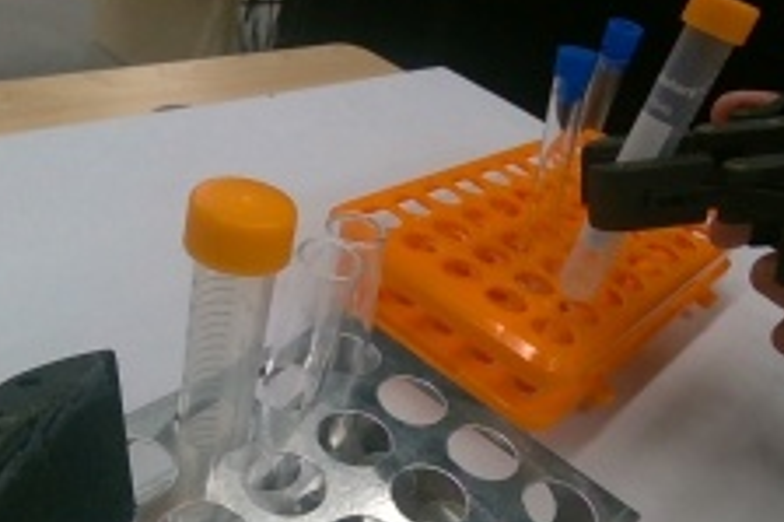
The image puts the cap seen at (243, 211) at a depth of 14 centimetres.
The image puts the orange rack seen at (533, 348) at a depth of 28 centimetres.
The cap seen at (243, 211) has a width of 2 centimetres.
